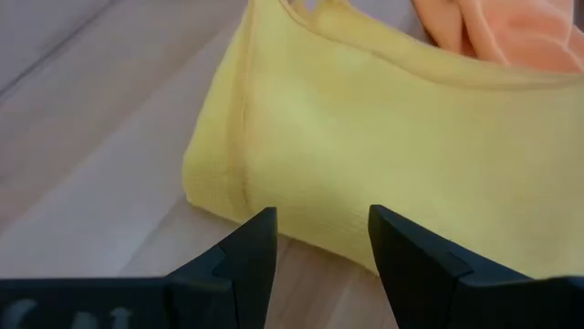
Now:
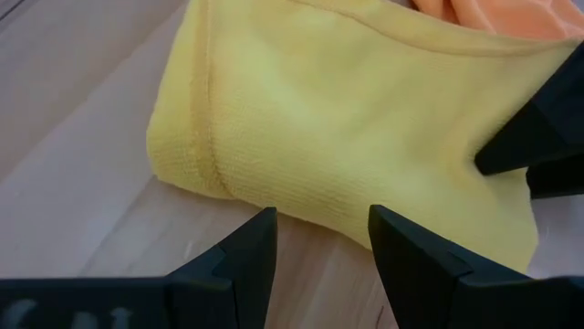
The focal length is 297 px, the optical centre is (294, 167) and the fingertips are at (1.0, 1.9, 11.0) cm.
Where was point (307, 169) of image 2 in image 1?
[329, 200]
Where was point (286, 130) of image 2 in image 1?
[311, 161]
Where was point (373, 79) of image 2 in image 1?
[395, 113]
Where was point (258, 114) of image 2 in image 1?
[286, 145]
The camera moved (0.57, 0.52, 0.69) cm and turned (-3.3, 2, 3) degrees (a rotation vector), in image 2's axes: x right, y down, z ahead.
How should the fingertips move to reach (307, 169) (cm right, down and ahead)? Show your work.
Same point in image 1: (329, 200)
Lens distortion: small
Without the rotation = (329, 200) rotated by (3.3, -2, -3) degrees = (320, 181)
Disparity in x = 320 − 307 = 13 px
Pixels from centre = 320 − 294 = 26 px
Depth = (focal length × move right − pixels from centre × move ahead) ÷ disparity = (297 × 0.57 − 26 × 0.69) ÷ 13 = (169.29 − 17.94) ÷ 13 = 151.35 ÷ 13 = 11.6 cm
Right of the camera = (x − centre x) × depth ÷ focal length = (307 − 294) × 11.6 ÷ 297 = 0.5 cm
Down from the camera = (y − centre y) × depth ÷ focal length = (169 − 167) × 11.6 ÷ 297 = 0.1 cm
From the fingertips = (right, down, depth) − fingertips = (0.5, 0.1, 11.6) − (1.0, 1.9, 11.0) = (-0.5, -1.8, 0.6) cm
Between the fingers? maybe
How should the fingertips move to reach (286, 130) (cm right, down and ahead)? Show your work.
Same point in image 1: (311, 161)
Lens distortion: small
Without the rotation = (311, 161) rotated by (3.3, -2, -3) degrees = (300, 143)
Disparity in x = 300 − 286 = 14 px
Pixels from centre = 300 − 294 = 6 px
Depth = (focal length × move right − pixels from centre × move ahead) ÷ disparity = (297 × 0.57 − 6 × 0.69) ÷ 14 = (169.29 − 4.14) ÷ 14 = 165.15 ÷ 14 = 11.8 cm
Right of the camera = (x − centre x) × depth ÷ focal length = (286 − 294) × 11.8 ÷ 297 = -0.3 cm
Down from the camera = (y − centre y) × depth ÷ focal length = (130 − 167) × 11.8 ÷ 297 = -1.5 cm
From the fingertips = (right, down, depth) − fingertips = (-0.3, -1.5, 11.8) − (1.0, 1.9, 11.0) = (-1.3, -3.4, 0.8) cm
Between the fingers? no
